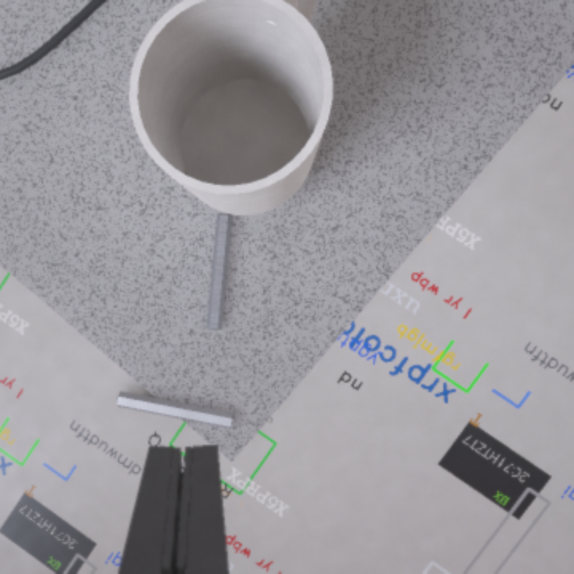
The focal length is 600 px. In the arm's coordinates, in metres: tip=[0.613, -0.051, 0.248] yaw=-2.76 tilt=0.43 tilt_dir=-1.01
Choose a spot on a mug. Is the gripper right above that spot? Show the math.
Mug: at (233, 99)
Spot straight below the gripper: (242, 347)
Gap right in the picture ~ 0.000 m
Gap up in the picture ~ 0.129 m
Picture right, in the arm's axes = (cos(yaw), sin(yaw)) = (cos(-2.76), sin(-2.76)) = (-0.928, -0.372)
Picture up, in the arm's axes = (-sin(yaw), cos(yaw)) = (0.372, -0.928)
Move = gap right * picture right + gap up * picture up = 0.000 * (-0.928, -0.372) + 0.129 * (0.372, -0.928) = (0.048, -0.120) m
Target = tip + move = (0.613, -0.051) + (0.048, -0.120) = (0.661, -0.171) m
Distance to move = sqrt(0.048**2 + (-0.120)**2) = 0.129 m
Lined up (within 0.02 m)? 0.129 >= 0.02, so no
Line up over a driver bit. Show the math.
Driver bit: at (219, 271)
Spot straight below the gripper: (242, 347)
Gap right in the picture ~ -0.010 m
Gap up in the picture ~ 0.040 m
Picture right, in the arm's axes = (cos(yaw), sin(yaw)) = (cos(-2.76), sin(-2.76)) = (-0.928, -0.372)
Picture up, in the arm's axes = (-sin(yaw), cos(yaw)) = (0.372, -0.928)
Move = gap right * picture right + gap up * picture up = -0.010 * (-0.928, -0.372) + 0.040 * (0.372, -0.928) = (0.024, -0.033) m
Target = tip + move = (0.613, -0.051) + (0.024, -0.033) = (0.637, -0.084) m
Distance to move = sqrt(0.024**2 + (-0.033)**2) = 0.041 m
Lined up before moving (within 0.02 m)? 0.041 >= 0.02, so no
